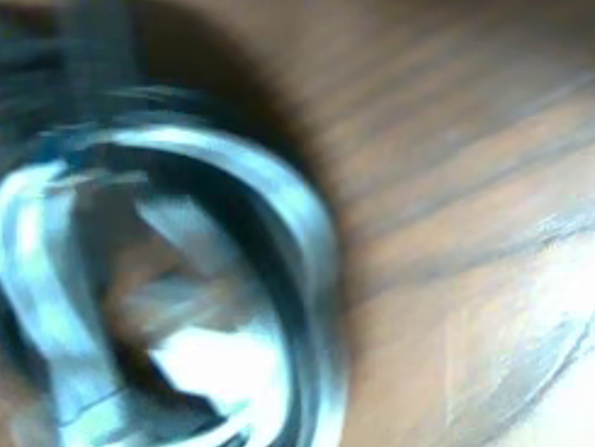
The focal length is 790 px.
When you look at this picture and think about how far things are from the camera, which would you say is nearer, pixel (537,47) or pixel (426,428)? Pixel (537,47)
